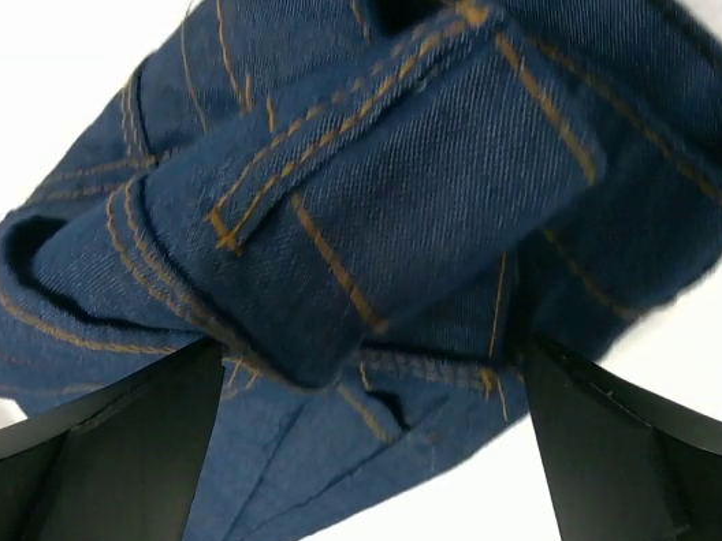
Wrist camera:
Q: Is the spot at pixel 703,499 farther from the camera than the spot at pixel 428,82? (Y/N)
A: N
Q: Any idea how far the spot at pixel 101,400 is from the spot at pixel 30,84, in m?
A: ~0.166 m
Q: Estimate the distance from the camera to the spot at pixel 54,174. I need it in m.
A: ~0.212 m
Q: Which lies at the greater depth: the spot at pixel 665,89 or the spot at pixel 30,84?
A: The spot at pixel 30,84
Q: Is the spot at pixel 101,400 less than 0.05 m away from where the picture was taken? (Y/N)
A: N
